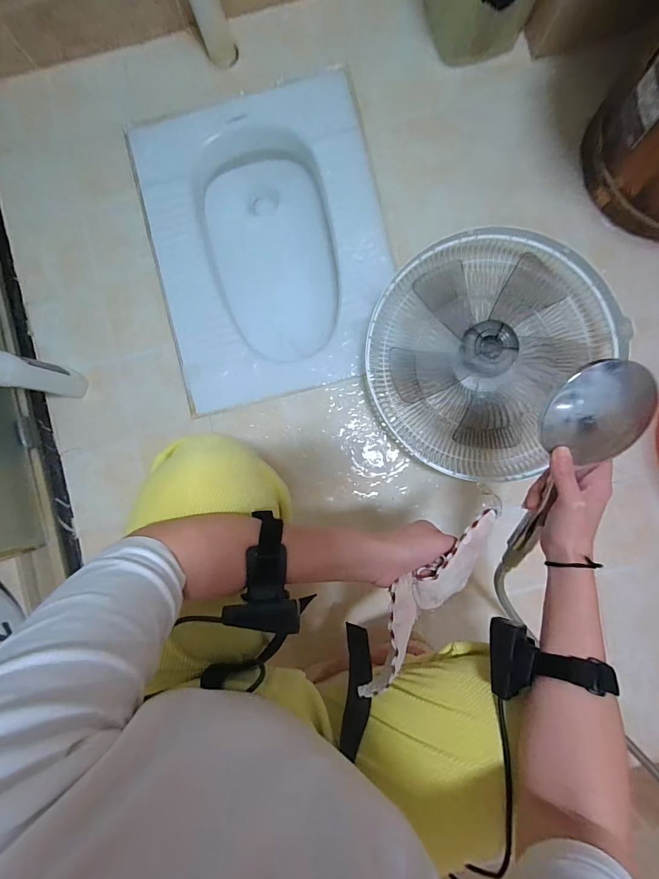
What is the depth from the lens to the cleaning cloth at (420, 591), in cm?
38.3
